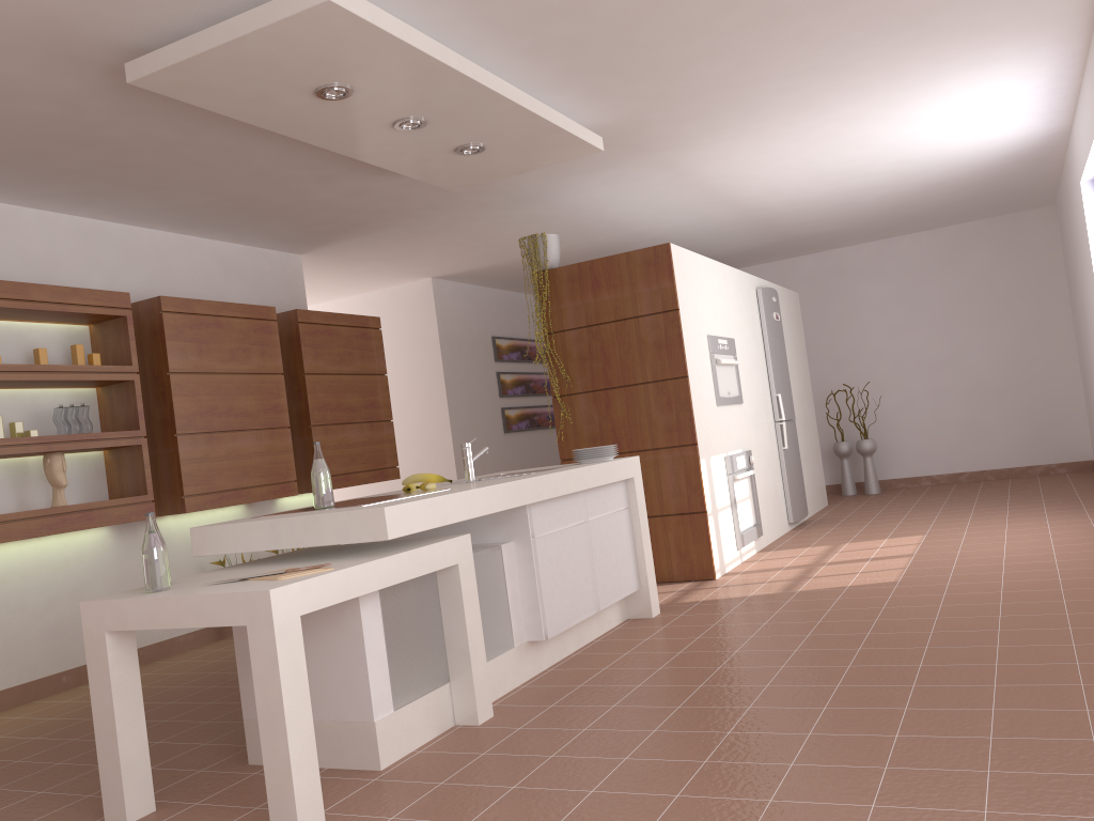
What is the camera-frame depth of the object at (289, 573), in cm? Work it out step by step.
Edges: (250, 581), (333, 565)
True size across the view ≈ 24.6 cm
Apparent size = √((333 − 250)² + (581 − 565)²) = 85 px
Focal length ≈ 950 px
Depth = focal length × true size ÷ apparent size = 950 × 24.6 ÷ 85 = 274.9 cm
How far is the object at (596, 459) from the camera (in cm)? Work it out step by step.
Edges: (575, 461), (617, 457)
True size across the view ≈ 21.1 cm
Apparent size = √((617 − 575)² + (461 − 457)²) = 42 px
Depth = focal length × true size ÷ apparent size = 950 × 21.1 ÷ 42 = 477.3 cm
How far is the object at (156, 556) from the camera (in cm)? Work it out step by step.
Edges: (151, 511), (159, 591)
True size across the view ≈ 23.5 cm
Apparent size = √((159 − 151)² + (591 − 511)²) = 80 px
Depth = focal length × true size ÷ apparent size = 950 × 23.5 ÷ 80 = 279.1 cm
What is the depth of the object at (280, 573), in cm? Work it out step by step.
Edges: (216, 584), (331, 565)
True size across the view ≈ 34.3 cm
Apparent size = √((331 − 216)² + (584 − 565)²) = 117 px
Depth = focal length × true size ÷ apparent size = 950 × 34.3 ÷ 117 = 278.5 cm
